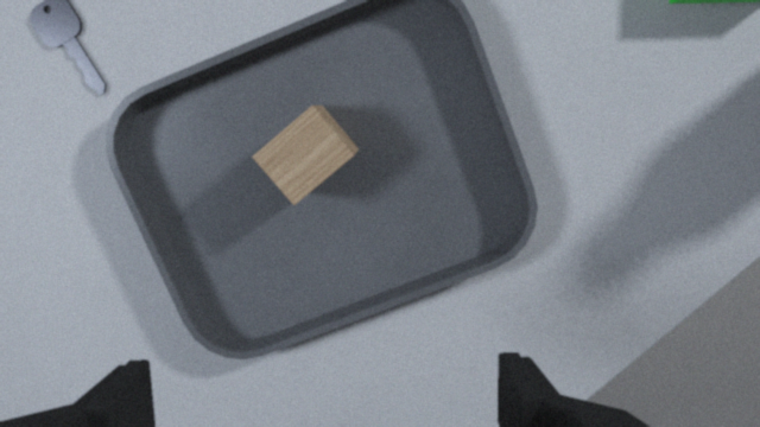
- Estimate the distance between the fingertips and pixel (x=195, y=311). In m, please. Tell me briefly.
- Straight-line range from the fingertips to pixel (x=195, y=311): 0.169 m.
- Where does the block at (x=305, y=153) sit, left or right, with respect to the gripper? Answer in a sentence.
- In this image, the block at (x=305, y=153) sits on the gripper's left.
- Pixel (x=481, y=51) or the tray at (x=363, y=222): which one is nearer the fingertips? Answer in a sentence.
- Between the tray and pixel (x=481, y=51), the end-of-arm tool is nearest to the tray.
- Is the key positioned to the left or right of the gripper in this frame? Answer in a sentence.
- Relative to the gripper, the key is on the left.
